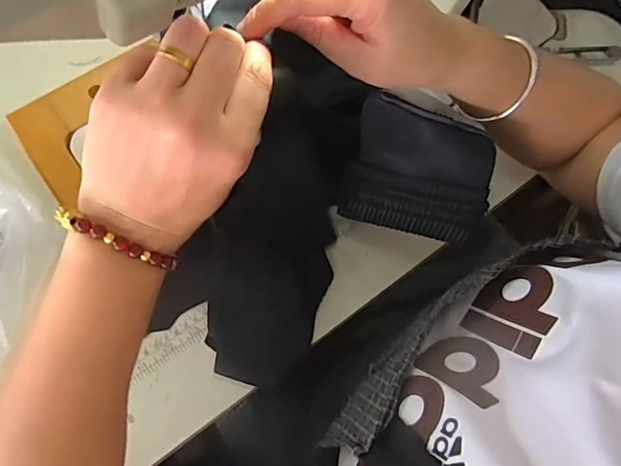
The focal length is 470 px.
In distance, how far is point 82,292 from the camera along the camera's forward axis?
0.765ft

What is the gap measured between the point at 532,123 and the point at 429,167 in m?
0.095

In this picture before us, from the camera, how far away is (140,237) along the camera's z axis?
24.4 centimetres

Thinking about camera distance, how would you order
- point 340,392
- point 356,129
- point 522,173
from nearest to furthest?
point 356,129, point 522,173, point 340,392

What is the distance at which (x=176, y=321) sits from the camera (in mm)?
406

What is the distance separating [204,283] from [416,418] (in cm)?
21.8

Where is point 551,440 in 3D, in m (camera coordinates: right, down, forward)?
(0.108, 0.093, 0.214)

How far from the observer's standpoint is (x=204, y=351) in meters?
0.398

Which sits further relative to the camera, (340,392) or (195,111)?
(340,392)

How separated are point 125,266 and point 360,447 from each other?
167 millimetres

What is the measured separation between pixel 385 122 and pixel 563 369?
0.205 meters

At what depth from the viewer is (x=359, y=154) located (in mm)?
356

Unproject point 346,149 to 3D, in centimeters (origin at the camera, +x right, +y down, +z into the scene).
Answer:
(2.7, -6.3, 35.4)

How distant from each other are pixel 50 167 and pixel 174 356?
8.20 inches

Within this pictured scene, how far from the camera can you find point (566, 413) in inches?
8.49

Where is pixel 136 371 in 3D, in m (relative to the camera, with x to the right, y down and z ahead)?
(-0.149, 0.118, 0.393)

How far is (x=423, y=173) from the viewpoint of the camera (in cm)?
35.4

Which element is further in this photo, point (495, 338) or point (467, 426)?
point (495, 338)

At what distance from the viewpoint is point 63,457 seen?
239 mm

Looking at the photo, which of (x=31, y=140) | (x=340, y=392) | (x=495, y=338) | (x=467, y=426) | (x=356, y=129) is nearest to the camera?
(x=467, y=426)

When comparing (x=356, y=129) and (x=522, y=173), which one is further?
(x=522, y=173)

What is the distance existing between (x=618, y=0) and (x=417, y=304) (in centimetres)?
41.9

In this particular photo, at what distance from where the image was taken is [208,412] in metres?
0.383
